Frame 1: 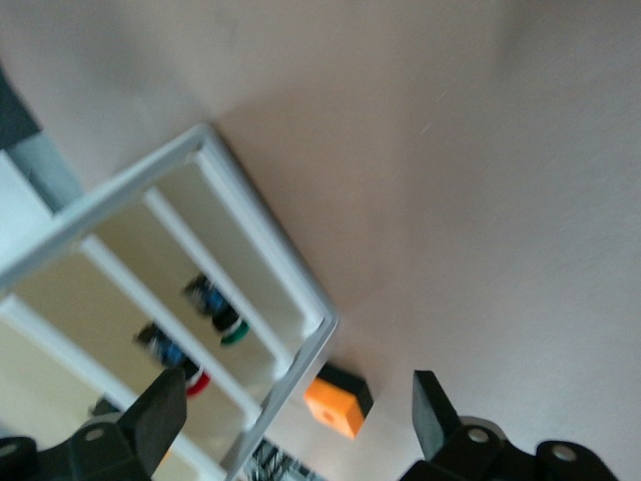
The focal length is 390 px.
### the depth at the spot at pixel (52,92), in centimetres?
54.2 cm

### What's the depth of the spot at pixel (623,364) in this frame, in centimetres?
29.0 cm

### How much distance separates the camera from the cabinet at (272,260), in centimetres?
44.4 cm

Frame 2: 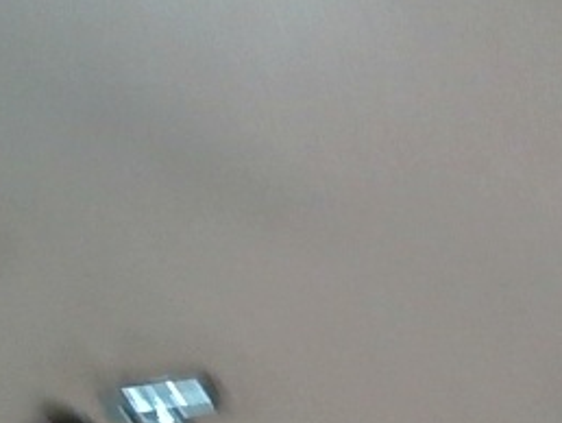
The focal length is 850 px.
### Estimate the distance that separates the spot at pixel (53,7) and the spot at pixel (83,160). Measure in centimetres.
8.4 cm

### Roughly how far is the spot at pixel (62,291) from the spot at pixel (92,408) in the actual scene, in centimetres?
6.9 cm

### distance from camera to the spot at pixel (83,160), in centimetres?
49.9 cm

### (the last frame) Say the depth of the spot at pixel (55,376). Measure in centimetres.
50.9 cm

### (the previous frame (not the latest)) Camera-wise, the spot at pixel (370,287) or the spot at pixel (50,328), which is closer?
the spot at pixel (50,328)

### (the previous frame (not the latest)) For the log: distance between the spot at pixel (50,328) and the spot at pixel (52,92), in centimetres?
42.2 cm

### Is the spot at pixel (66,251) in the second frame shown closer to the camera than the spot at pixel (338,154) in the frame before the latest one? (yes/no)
no

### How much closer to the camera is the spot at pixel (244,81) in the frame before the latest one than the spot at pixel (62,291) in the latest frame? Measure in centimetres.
18.4 cm

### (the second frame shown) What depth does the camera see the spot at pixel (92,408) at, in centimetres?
50.4 cm

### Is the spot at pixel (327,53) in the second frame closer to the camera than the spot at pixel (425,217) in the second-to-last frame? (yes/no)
no

